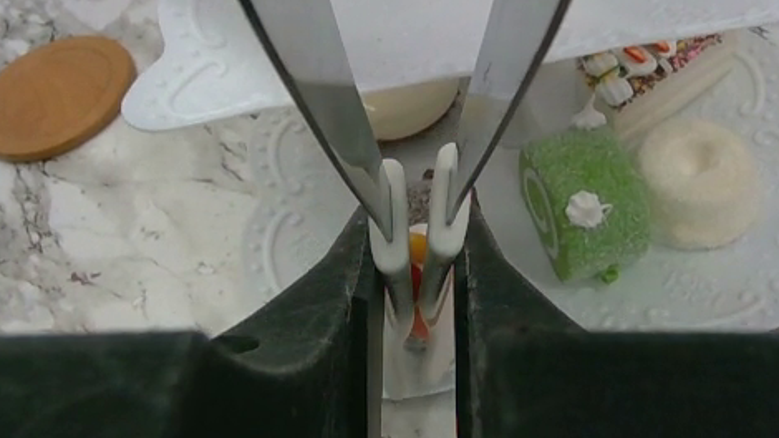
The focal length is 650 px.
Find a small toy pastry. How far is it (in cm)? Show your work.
Location: (698, 166)
Edge pixels: (686, 119), (717, 247)
Span in the image = √((717 - 686)² + (247 - 119)²) = 132 px
Real span ≈ 5.4 cm
Depth = focal length · real span / span in the image = 650 · 5.4 / 132 = 26.6 cm
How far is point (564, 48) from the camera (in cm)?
16.2
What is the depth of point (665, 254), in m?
0.26
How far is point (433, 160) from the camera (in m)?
0.31
